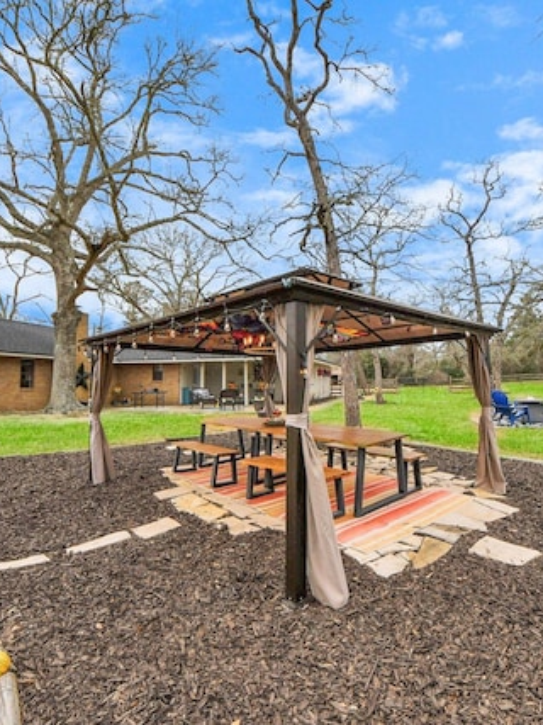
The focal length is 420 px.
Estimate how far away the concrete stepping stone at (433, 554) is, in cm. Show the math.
Edge pixels: (438, 539), (418, 569)
Actual size ≈ 31.9 cm
Size in the image = √((438 − 418)² + (569 − 539)²) = 36 px
Depth = focal length × actual size / size in the image = 420 × 31.9 / 36 = 372.2 cm
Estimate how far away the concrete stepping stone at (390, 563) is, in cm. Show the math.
Edge pixels: (372, 571), (408, 558)
Actual size ≈ 31.9 cm
Size in the image = √((408 − 372)² + (571 − 558)²) = 38 px
Depth = focal length × actual size / size in the image = 420 × 31.9 / 38 = 352.6 cm
